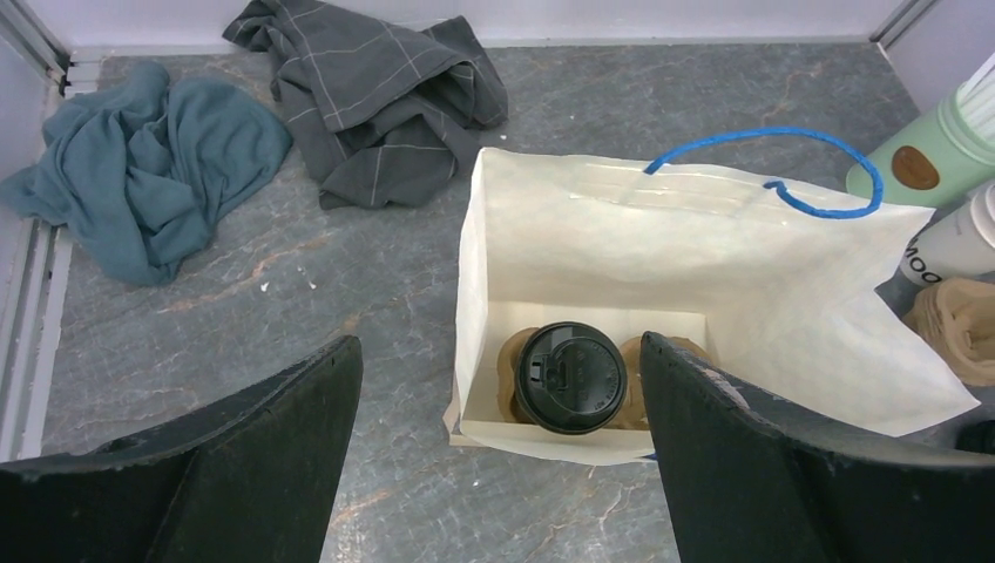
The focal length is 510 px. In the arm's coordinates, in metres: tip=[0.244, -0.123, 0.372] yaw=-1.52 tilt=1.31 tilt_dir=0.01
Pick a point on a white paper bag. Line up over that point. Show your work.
White paper bag: at (671, 252)
Where the gripper would land: (450, 462)
Gap right in the image ≈ 0.160 m
Gap up in the image ≈ 0.139 m
Image right, in the arm's axes = (cos(yaw), sin(yaw)) = (cos(-1.52), sin(-1.52)) = (0.051, -0.999)
Image up, in the arm's axes = (-sin(yaw), cos(yaw)) = (0.999, 0.051)
Move = gap right × image right + gap up × image up = 0.160 × (0.051, -0.999) + 0.139 × (0.999, 0.051) = (0.147, -0.153) m
Goal = tip + move = (0.244, -0.123) + (0.147, -0.153) = (0.391, -0.276) m
Length of the move = √(0.147² + (-0.153)²) = 0.212 m
Lined up to begin with (within 0.02 m)? 0.212 ≥ 0.02, so no
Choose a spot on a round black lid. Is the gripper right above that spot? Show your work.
Round black lid: at (572, 368)
Where the gripper would land: (450, 462)
Gap right in the image ≈ 0.086 m
Gap up in the image ≈ 0.056 m
Image right, in the arm's axes = (cos(yaw), sin(yaw)) = (cos(-1.52), sin(-1.52)) = (0.051, -0.999)
Image up, in the arm's axes = (-sin(yaw), cos(yaw)) = (0.999, 0.051)
Move = gap right × image right + gap up × image up = 0.086 × (0.051, -0.999) + 0.056 × (0.999, 0.051) = (0.060, -0.083) m
Goal = tip + move = (0.244, -0.123) + (0.060, -0.083) = (0.304, -0.206) m
Length of the move = √(0.060² + (-0.083)²) = 0.102 m
Lined up (within 0.02 m)? 0.102 ≥ 0.02, so no
